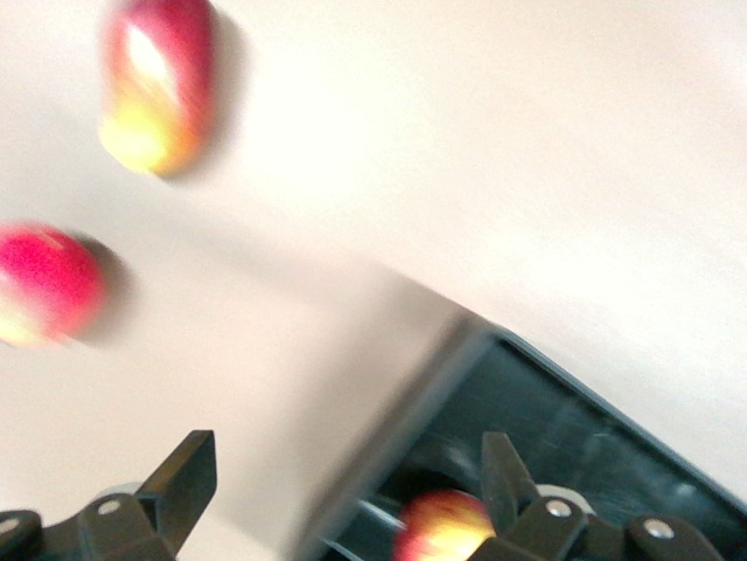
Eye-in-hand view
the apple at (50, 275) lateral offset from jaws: 0.201 m to the left
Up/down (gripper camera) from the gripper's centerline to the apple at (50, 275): up
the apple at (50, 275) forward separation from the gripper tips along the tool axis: 0.130 m
